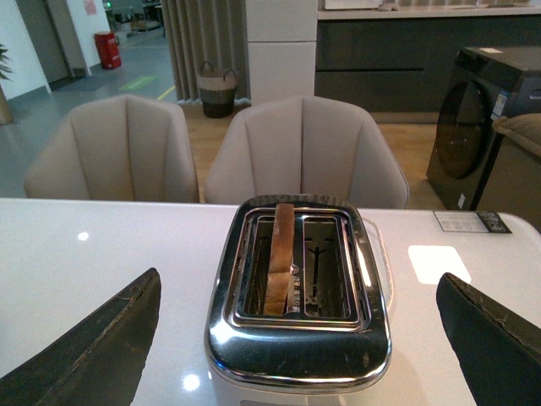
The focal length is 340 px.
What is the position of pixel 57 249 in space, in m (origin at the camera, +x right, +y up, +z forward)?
(-0.421, -0.084, 0.658)

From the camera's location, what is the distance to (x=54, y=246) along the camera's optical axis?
2.177ft

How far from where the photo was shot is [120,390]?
0.256ft

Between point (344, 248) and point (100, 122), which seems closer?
point (344, 248)

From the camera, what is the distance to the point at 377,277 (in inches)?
12.36

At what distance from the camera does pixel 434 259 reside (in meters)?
0.614

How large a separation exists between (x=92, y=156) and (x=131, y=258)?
473 millimetres

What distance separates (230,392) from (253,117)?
71.1 cm

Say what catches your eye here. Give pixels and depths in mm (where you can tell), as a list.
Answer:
- bread (279, 255): 286 mm
- washing machine (482, 118)
- basket (218, 89)
- toaster (297, 296): 293 mm

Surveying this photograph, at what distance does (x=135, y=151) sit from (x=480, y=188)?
1663 millimetres

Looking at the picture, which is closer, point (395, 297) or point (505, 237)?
point (395, 297)

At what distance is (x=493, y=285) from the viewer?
563 millimetres

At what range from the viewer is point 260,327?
0.884ft

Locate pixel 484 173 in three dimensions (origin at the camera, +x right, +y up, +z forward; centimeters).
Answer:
(108.5, 16.6, 168.9)

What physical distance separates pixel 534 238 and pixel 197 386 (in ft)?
2.232

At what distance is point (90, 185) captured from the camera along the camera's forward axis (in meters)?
0.978

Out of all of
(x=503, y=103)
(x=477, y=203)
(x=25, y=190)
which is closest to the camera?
(x=25, y=190)

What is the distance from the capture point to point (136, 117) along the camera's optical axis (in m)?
0.939
